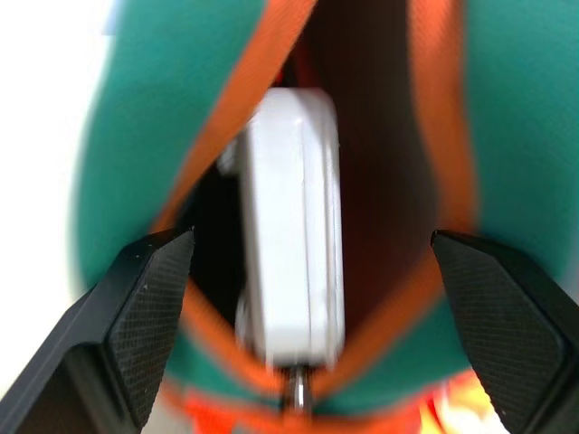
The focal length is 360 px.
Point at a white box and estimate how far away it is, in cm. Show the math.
Pixel: (295, 227)
Opposite edges: (286, 87), (291, 404)
Size in pixels = sqrt((291 - 286)^2 + (404 - 87)^2) = 317 px
Actual size ≈ 9.1 cm
Distance from the camera = focal length * actual size / size in pixels = 360 * 9.1 / 317 = 10.3 cm
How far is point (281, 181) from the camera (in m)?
0.092
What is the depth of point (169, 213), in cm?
9.2
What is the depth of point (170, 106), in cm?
7.6
